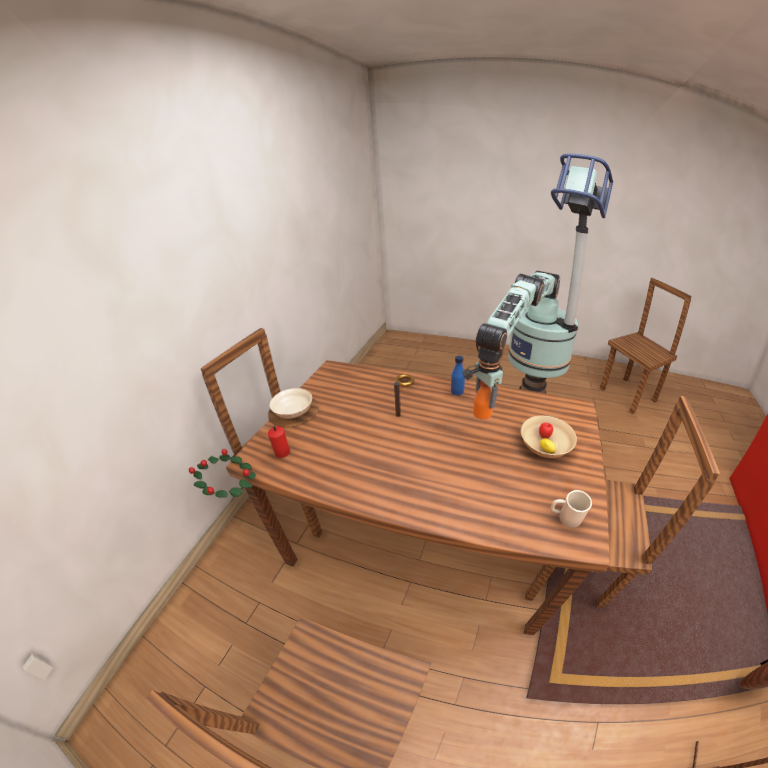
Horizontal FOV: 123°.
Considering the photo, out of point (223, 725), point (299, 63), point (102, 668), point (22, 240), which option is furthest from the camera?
point (299, 63)

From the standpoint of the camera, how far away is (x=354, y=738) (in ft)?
2.116

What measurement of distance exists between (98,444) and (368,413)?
3.633 feet

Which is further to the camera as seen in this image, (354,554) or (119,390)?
(354,554)

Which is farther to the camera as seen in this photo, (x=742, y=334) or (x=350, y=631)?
(x=742, y=334)

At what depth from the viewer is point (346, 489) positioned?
110.1 cm

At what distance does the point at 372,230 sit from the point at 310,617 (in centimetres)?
302.9

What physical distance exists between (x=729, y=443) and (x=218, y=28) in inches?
170.51

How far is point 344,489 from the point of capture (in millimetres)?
1101

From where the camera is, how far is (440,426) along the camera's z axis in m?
1.327

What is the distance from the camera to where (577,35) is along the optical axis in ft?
4.092

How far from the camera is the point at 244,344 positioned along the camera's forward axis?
1560mm

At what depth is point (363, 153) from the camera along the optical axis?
263.8 centimetres

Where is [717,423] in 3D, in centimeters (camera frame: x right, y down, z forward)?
(286.2, 33.9, 211.6)

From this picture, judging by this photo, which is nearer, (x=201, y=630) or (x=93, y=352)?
(x=93, y=352)

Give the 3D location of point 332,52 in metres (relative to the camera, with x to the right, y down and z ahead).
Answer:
(-0.383, -2.467, 1.837)

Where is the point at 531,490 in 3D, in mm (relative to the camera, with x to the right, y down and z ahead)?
(466, 337, 1033)

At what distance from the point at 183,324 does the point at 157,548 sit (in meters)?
1.076

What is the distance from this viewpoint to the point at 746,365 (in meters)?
2.340

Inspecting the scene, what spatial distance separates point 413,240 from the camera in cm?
317.1

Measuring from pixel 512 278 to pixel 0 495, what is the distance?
365.4cm

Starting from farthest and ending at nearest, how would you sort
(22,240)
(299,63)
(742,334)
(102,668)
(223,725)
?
(742,334), (299,63), (102,668), (22,240), (223,725)

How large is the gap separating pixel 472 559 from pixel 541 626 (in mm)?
517
